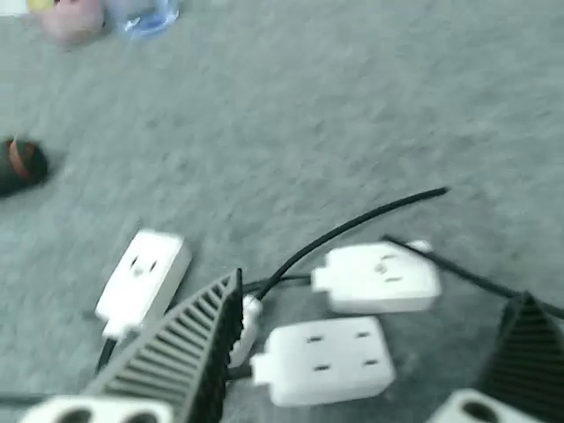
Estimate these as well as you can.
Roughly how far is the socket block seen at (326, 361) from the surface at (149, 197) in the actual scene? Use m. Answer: 0.142 m
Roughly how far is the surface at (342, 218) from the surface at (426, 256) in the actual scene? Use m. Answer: 0.051 m
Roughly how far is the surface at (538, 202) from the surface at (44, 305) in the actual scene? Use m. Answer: 0.269 m
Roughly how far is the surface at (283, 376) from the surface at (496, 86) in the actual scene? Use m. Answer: 0.218 m
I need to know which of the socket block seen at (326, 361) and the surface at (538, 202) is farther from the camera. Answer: The surface at (538, 202)
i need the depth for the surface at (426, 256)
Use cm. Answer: 18.9 cm
